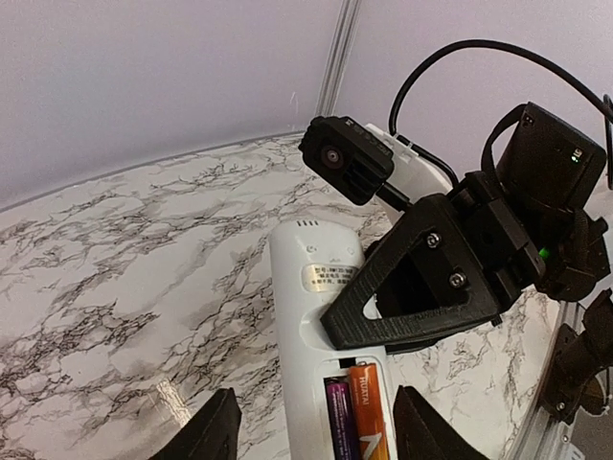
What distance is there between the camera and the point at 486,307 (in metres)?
0.127

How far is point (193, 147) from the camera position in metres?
0.633

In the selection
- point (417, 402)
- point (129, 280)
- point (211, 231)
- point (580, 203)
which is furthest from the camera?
point (211, 231)

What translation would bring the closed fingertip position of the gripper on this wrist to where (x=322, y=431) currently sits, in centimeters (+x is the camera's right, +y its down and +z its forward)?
(0.2, 1.6, 0.7)

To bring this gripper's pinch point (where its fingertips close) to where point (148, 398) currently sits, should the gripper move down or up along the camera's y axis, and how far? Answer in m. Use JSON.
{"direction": "down", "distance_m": 0.098}

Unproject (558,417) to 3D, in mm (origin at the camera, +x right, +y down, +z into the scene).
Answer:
(327, 239, 296)

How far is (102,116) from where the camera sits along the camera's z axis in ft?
1.486

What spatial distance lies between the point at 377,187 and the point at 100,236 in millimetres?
393

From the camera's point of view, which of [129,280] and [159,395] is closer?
[159,395]

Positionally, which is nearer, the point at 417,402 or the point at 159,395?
the point at 417,402

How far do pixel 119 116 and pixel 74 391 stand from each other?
1.490 ft

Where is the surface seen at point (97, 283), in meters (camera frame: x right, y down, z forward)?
(-0.260, 0.056, 0.330)

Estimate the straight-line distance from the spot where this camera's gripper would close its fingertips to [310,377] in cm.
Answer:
1.7

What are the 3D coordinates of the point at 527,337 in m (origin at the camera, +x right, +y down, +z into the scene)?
(0.334, 0.156, 0.410)

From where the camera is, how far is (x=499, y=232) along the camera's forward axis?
0.131 meters

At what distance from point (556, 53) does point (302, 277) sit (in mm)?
619

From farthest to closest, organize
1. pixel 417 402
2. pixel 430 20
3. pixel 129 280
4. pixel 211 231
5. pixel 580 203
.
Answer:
pixel 430 20 → pixel 211 231 → pixel 129 280 → pixel 580 203 → pixel 417 402

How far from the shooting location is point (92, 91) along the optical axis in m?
0.415

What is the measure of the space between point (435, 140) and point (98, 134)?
672mm

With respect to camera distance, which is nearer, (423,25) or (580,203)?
(580,203)

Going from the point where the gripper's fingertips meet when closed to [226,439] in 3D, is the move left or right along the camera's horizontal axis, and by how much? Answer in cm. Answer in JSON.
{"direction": "left", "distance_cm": 2.6}

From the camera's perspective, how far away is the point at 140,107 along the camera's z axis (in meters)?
0.497

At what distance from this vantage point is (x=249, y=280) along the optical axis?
39.2 cm

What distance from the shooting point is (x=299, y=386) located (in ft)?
0.360

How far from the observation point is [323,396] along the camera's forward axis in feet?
0.351

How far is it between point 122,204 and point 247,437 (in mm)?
384

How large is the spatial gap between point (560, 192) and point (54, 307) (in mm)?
483
